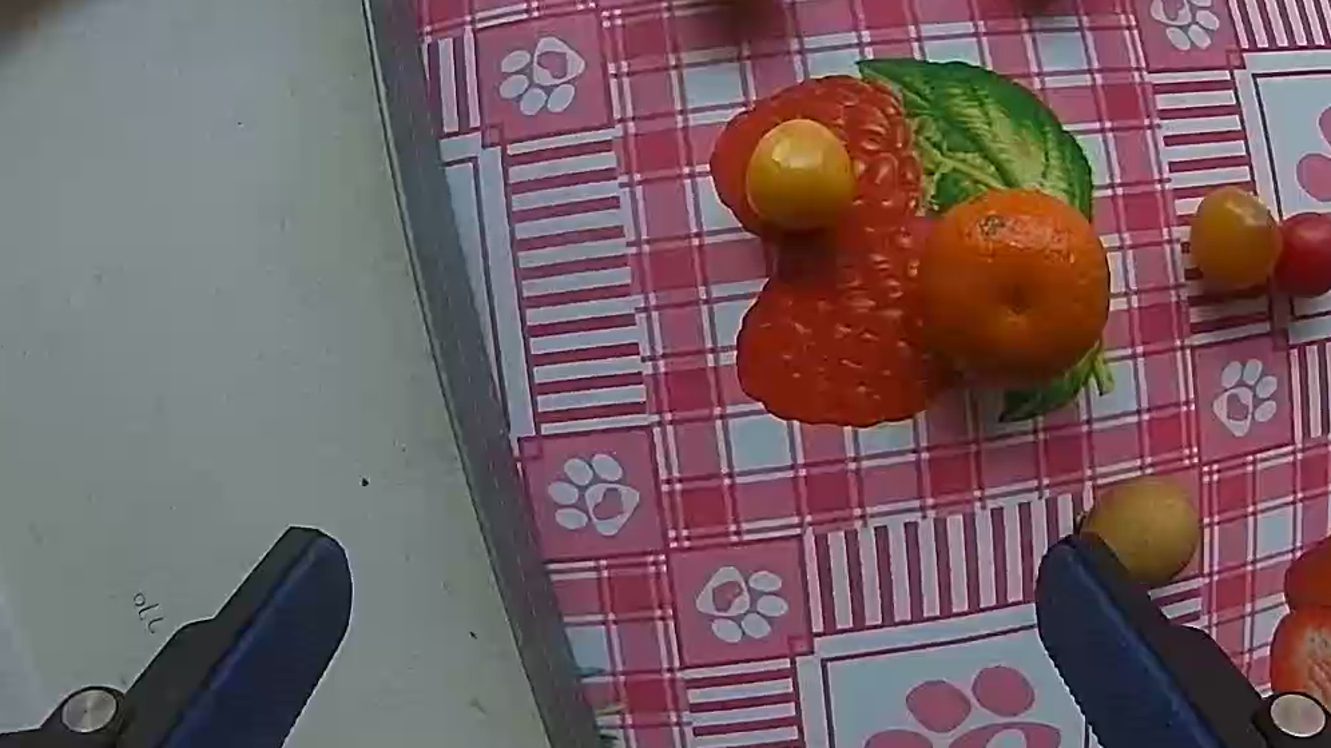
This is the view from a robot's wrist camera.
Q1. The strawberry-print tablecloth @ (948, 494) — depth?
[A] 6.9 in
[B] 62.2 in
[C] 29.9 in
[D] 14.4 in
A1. A

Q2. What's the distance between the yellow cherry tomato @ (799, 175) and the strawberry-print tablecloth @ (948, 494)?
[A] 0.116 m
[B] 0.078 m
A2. B

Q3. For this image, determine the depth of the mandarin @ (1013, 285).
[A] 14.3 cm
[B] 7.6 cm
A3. A

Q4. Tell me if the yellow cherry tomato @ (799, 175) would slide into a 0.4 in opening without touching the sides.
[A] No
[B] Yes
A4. A

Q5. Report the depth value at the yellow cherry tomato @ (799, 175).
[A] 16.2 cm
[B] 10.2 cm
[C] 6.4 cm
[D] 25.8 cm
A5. A

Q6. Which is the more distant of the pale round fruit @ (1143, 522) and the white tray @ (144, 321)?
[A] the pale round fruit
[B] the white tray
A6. B

